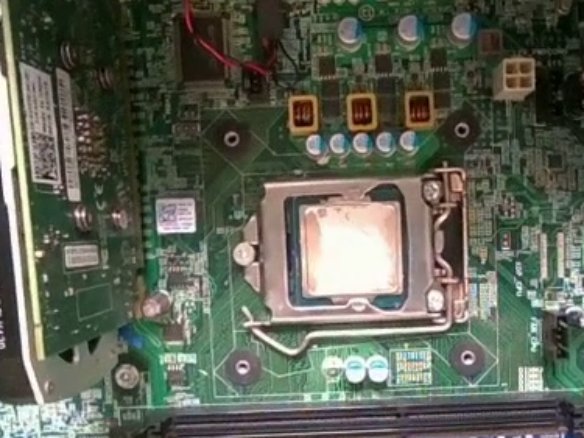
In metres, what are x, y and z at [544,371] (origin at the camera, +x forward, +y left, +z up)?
(0.198, -0.085, -0.051)

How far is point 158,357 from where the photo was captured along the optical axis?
206 millimetres

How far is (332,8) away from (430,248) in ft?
0.275

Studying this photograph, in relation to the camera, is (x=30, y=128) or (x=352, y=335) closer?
(x=30, y=128)

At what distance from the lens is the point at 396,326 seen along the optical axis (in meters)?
0.199

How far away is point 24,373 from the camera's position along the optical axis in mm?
138

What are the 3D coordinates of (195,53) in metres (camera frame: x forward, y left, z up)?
(0.207, 0.031, 0.053)

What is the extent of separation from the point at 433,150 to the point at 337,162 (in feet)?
0.104

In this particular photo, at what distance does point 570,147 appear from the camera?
199 millimetres

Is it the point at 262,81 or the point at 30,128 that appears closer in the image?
the point at 30,128

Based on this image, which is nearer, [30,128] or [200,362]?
[30,128]

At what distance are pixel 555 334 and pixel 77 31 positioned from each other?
16.6 centimetres

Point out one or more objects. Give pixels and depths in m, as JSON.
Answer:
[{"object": "processor socket", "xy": [352, 248], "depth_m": 0.198}, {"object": "graphics card", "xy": [31, 133], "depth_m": 0.140}]

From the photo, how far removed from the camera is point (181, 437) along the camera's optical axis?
199mm

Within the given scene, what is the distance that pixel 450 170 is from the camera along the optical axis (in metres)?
0.196

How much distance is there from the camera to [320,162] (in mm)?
204

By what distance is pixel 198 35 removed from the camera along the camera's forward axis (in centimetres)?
20.6

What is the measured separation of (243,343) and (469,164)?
0.095 m
